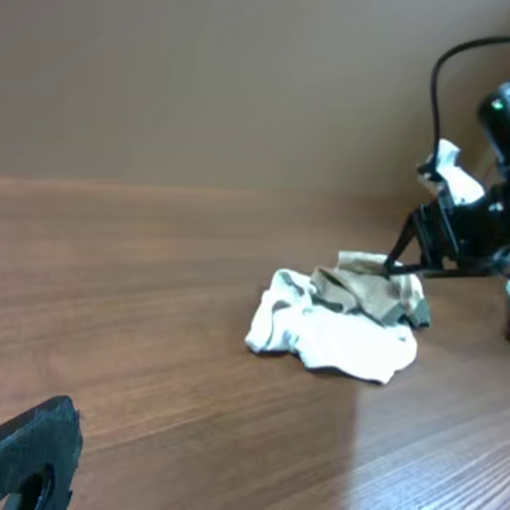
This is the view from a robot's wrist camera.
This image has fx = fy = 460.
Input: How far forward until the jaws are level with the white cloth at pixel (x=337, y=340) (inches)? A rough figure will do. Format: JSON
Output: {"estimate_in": 12}
